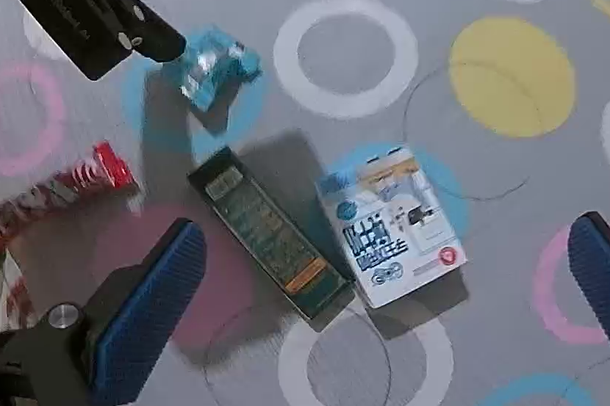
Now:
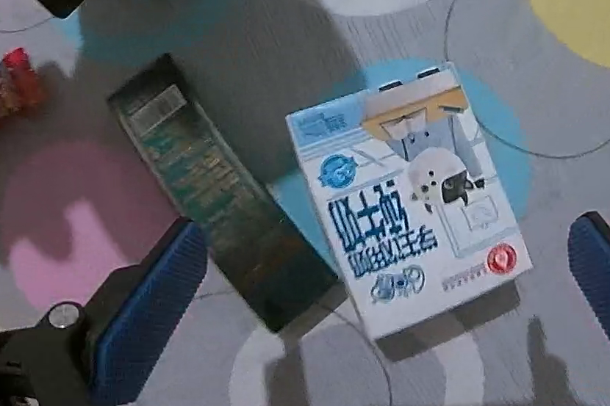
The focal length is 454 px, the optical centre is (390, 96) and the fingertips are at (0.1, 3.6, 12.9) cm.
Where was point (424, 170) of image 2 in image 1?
[396, 207]
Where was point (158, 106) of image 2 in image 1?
[224, 180]
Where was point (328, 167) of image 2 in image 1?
[340, 209]
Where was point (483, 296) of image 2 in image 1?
[439, 281]
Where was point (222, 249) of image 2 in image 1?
[273, 269]
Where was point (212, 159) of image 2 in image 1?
[263, 211]
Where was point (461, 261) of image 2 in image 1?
[423, 257]
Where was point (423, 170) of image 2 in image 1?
[396, 207]
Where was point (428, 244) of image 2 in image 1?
[402, 249]
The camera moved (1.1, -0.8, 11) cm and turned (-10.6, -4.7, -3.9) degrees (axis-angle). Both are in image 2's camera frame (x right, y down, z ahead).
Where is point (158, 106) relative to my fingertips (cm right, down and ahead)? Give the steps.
Same point in image 1: (224, 180)
Lens distortion: too large to triangulate
Depth by eye ≈ 16.4 cm
Right of the camera ≈ -9.3 cm
Down from the camera ≈ 0.4 cm
From the fingertips = (right, down, depth) - fingertips = (-9.3, 0.4, 16.4) - (0.1, 3.6, 12.9) = (-9.4, -3.2, 3.5) cm
Between the fingers? no
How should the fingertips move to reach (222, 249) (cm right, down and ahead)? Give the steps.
Same point in image 1: (273, 269)
Lens distortion: noticeable, but triangulation still works here
Without the rotation = (273, 269) rotated by (10.6, 4.7, 3.9) degrees = (309, 170)
Shift in x = 309 - 222 = 87 px
Pixels from centre = 309 - 390 = -81 px
Depth = (focal length × move right - pixels from centre × move ahead) / shift = (454 × 1.1 - (-81) × 11) / 87 = (499.4 - (-891)) / 87 = 1390.4 / 87 = 16.0 cm
Right of the camera ≈ -6.5 cm
Down from the camera ≈ 5.9 cm
From the fingertips = (right, down, depth) - fingertips = (-6.5, 5.9, 16.0) - (0.1, 3.6, 12.9) = (-6.6, 2.3, 3.1) cm
Between the fingers? no
